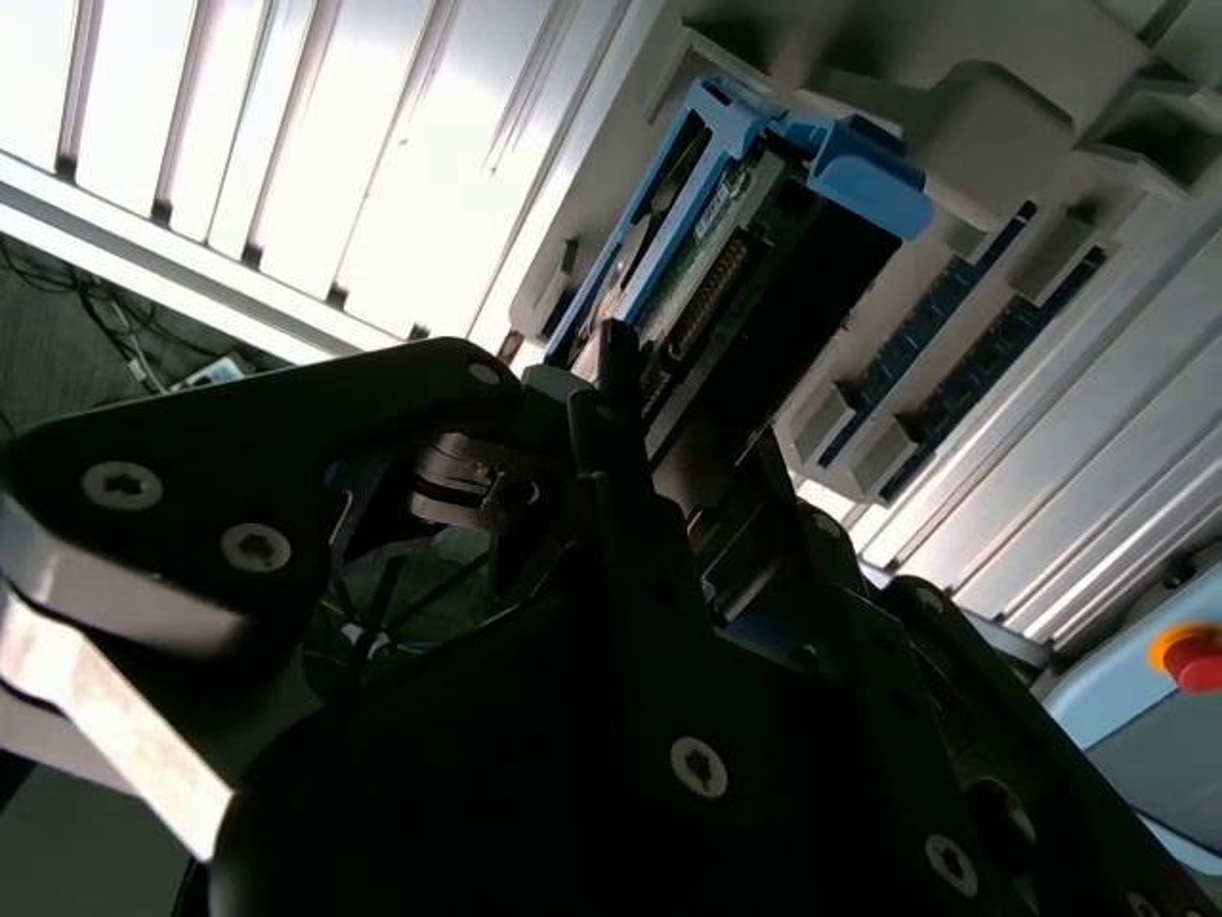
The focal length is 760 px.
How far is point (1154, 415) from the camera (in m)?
0.369
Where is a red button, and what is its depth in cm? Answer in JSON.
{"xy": [1194, 658], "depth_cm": 38.0}
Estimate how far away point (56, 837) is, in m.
1.090
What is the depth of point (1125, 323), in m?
0.345
